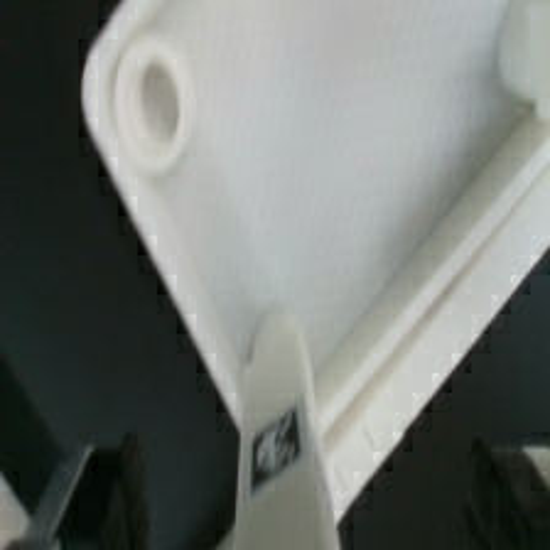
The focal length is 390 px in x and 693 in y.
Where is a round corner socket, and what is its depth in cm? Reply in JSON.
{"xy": [155, 99], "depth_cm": 20.2}
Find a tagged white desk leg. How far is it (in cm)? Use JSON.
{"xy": [283, 502], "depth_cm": 13.6}
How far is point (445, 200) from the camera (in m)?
0.22
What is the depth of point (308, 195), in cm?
21.6
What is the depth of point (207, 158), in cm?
21.0
